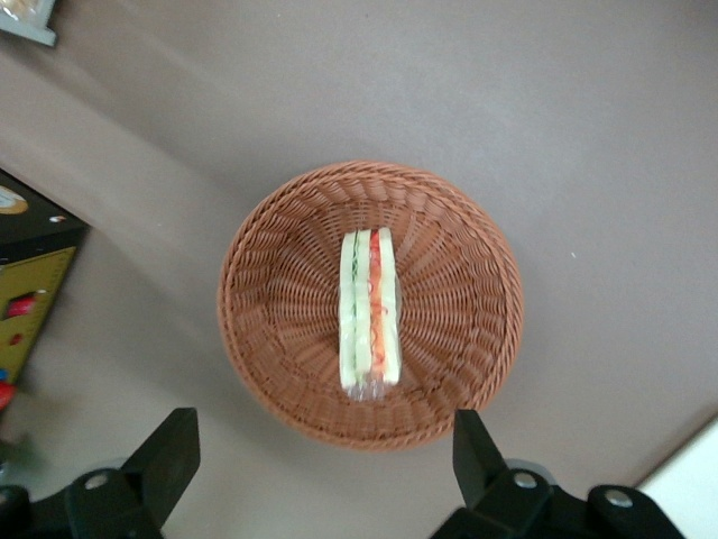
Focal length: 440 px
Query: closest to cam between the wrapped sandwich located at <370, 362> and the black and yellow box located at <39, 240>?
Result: the wrapped sandwich
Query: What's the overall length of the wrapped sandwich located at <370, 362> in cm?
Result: 15.6 cm
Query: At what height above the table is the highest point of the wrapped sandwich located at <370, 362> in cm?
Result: 13.3 cm
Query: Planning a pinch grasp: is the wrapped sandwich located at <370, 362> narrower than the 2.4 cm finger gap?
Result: no
